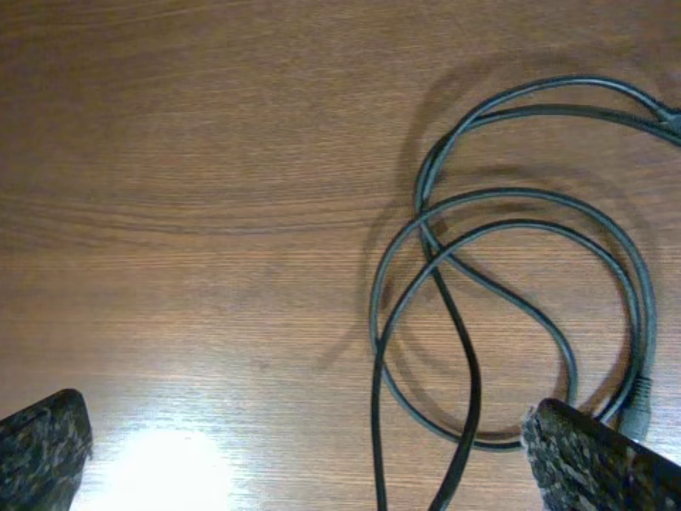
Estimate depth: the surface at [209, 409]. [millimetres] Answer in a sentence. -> Looking through the camera, the surface at [209, 409] is about 346 millimetres away.
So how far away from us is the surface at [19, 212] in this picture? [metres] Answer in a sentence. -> The surface at [19, 212] is at a depth of 0.365 metres.
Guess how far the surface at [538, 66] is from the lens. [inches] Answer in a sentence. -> The distance between the lens and the surface at [538, 66] is 11.5 inches.
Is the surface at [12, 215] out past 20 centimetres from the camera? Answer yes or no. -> yes
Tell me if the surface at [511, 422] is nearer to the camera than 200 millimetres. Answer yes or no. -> no
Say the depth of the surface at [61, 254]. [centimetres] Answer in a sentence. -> The surface at [61, 254] is at a depth of 36.0 centimetres.
